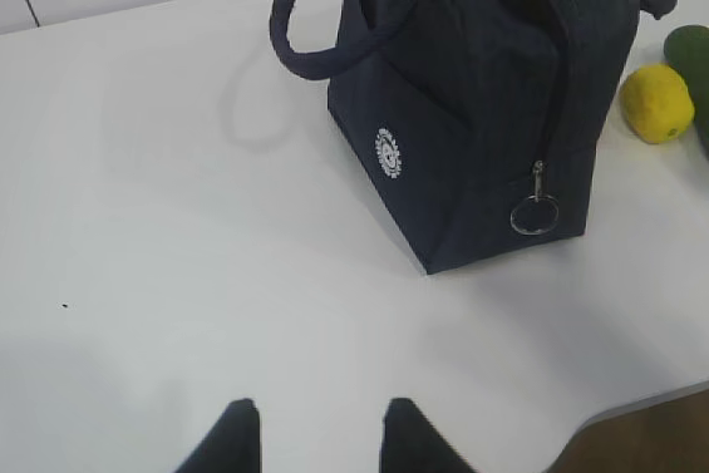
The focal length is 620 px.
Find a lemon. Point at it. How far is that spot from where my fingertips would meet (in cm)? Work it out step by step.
Where the fingertips would meet: at (318, 443), depth ≈ 12.0 cm
Lemon: at (656, 106), depth ≈ 49.0 cm
Forward = object depth − fingertip depth = 49.0 − 12.0 = 37.0 cm
Right of the fingertips ≈ 27.3 cm
Down from the fingertips ≈ -16.9 cm
Total distance = √(forward² + right² + down²) = √(37.0² + 27.3² + (-16.9)²) = 49.0 cm
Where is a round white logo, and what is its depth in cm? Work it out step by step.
Pixel: (387, 147)
Edges: (382, 128), (394, 176)
Size in pixels = √((394 − 382)² + (176 − 128)²) = 49 px
Actual size ≈ 3.5 cm
Distance from the camera = focal length × actual size / size in pixels = 620 × 3.5 / 49 = 44.3 cm
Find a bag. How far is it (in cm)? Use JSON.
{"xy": [471, 106], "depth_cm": 33.6}
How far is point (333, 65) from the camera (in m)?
0.356
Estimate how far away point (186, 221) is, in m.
0.482
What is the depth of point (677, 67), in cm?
51.7
